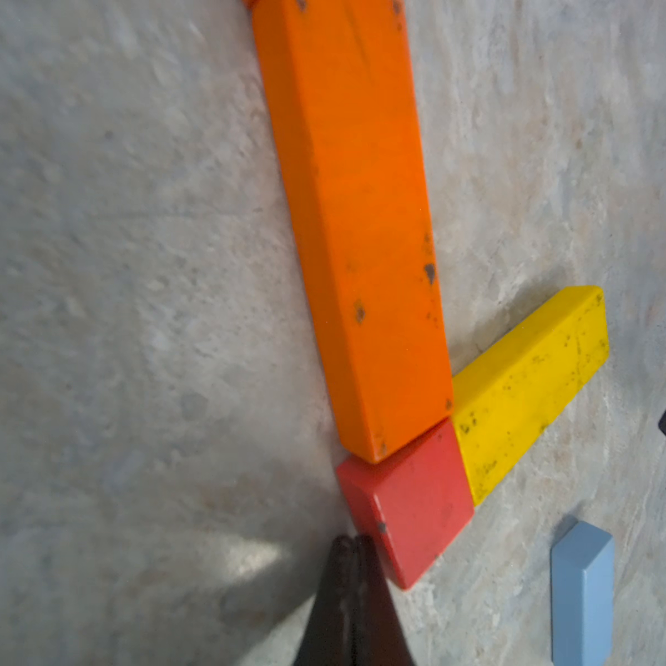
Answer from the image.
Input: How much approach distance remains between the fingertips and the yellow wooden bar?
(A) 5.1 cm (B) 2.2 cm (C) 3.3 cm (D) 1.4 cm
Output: (C) 3.3 cm
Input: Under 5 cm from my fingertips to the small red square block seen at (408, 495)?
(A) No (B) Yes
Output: (B) Yes
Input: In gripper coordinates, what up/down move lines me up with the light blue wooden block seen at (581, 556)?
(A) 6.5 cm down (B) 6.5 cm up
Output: (A) 6.5 cm down
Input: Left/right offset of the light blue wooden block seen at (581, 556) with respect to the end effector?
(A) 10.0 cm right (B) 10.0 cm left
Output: (A) 10.0 cm right
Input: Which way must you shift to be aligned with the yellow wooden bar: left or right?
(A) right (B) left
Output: (A) right
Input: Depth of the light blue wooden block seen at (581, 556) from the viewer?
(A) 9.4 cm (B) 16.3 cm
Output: (B) 16.3 cm
